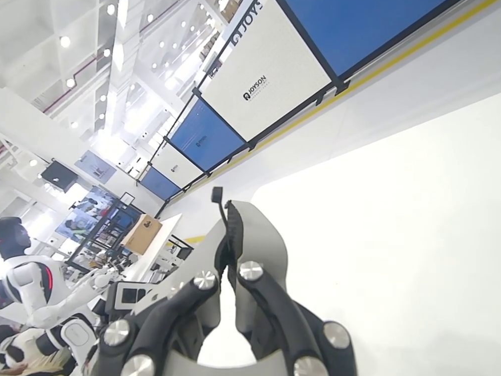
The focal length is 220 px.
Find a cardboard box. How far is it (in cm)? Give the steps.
Pixel: (145, 230)
Edge pixels: (131, 250), (152, 217)
Span in pixels = sqrt((152 - 131)^2 + (250 - 217)^2) = 39 px
Actual span ≈ 30.6 cm
Distance from the camera = focal length * actual span / span in pixels = 220 * 30.6 / 39 = 172.6 cm
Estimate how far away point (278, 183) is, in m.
0.668
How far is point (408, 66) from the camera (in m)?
1.647
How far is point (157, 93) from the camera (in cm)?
502.5
